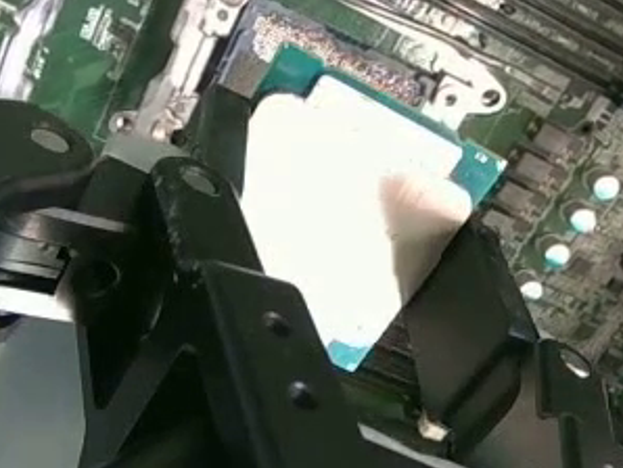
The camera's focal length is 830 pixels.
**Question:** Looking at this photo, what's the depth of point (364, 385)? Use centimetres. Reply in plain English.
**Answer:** Looking through the camera, point (364, 385) is about 29.6 cm away.

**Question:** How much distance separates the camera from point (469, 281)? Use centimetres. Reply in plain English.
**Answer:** In this image, the depth of point (469, 281) is roughly 14.0 cm.

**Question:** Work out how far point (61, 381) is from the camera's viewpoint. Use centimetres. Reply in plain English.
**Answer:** Along the camera's viewing axis, point (61, 381) is 24.2 cm out.

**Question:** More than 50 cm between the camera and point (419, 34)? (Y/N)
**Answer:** N

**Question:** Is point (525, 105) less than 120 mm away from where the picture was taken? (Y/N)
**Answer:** N

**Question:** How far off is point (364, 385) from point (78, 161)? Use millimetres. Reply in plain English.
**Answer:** The 3D distance between point (78, 161) and point (364, 385) comes to 209 mm.

